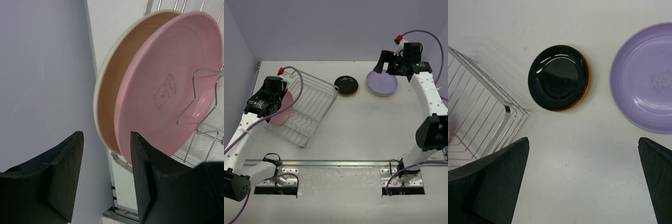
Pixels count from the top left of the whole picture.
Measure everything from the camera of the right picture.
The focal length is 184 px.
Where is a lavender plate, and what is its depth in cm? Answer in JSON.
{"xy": [669, 77], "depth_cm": 34.7}
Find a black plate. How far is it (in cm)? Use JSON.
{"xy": [560, 77], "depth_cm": 42.3}
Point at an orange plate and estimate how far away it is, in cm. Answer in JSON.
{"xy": [588, 81], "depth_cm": 39.0}
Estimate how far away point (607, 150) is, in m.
0.396
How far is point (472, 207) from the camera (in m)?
0.074
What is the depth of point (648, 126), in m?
0.340
